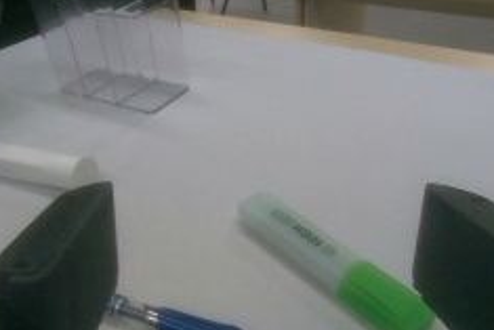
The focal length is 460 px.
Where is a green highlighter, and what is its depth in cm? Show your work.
Location: (364, 289)
Endpoints: (321, 283), (348, 248)
Span in pixels = sqrt((348 - 321)**2 + (283 - 248)**2) = 44 px
Physical span ~ 2.2 cm
Depth = focal length * physical span / span in pixels = 460 * 2.2 / 44 = 23.0 cm
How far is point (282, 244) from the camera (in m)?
0.247
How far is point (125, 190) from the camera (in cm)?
31.4
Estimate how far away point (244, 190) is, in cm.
30.3
